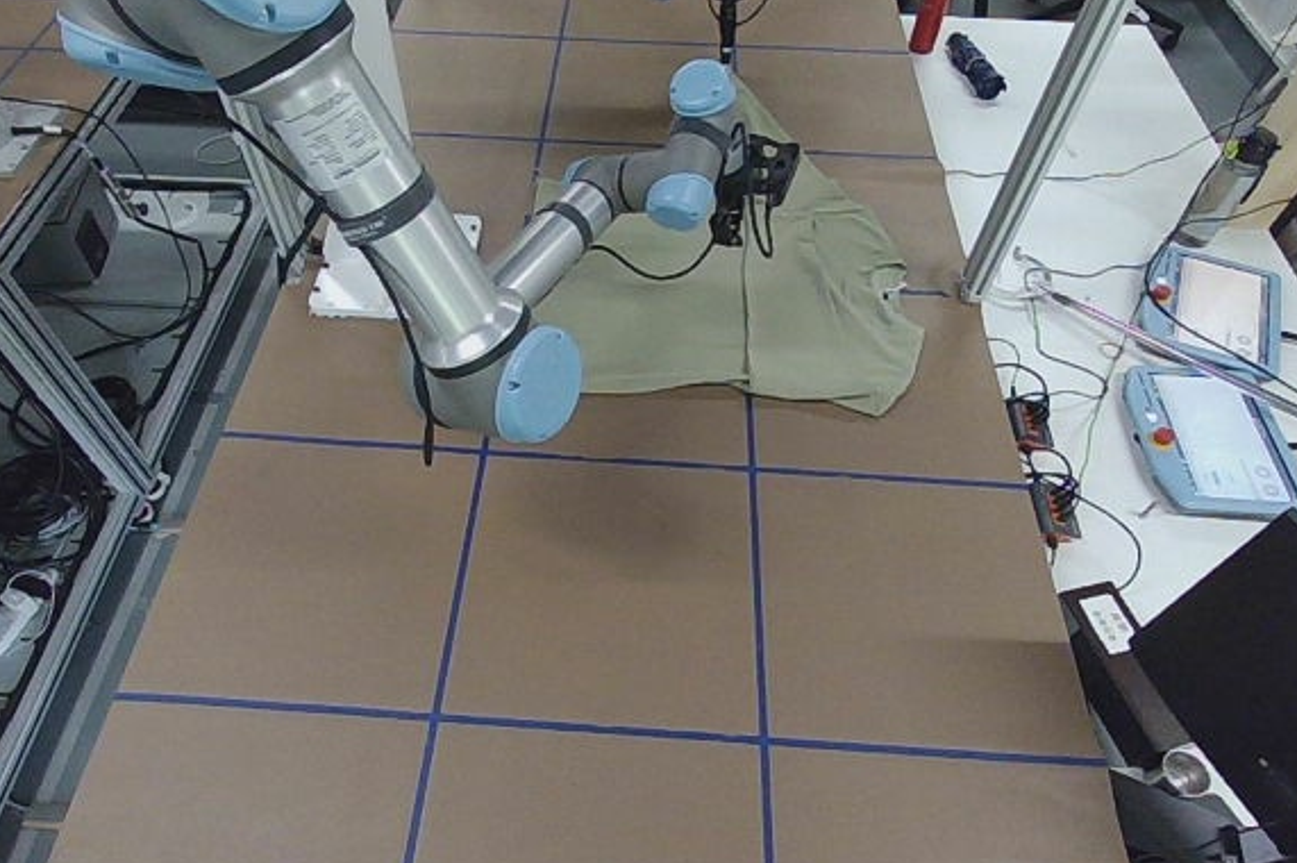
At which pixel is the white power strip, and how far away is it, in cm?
(17, 609), 184.3 cm
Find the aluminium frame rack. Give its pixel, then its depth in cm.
(39, 441), 209.7 cm
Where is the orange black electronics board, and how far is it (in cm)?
(1030, 421), 137.4 cm
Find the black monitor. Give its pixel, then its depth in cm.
(1241, 662), 86.5 cm
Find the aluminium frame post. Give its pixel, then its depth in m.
(1109, 1), 1.027 m
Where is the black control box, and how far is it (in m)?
(73, 241), 2.389 m
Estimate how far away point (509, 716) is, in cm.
102.3
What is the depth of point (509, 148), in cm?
169.9
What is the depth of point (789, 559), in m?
1.15
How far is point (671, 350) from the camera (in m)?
1.38
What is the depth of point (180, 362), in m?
2.32
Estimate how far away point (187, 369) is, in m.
2.32
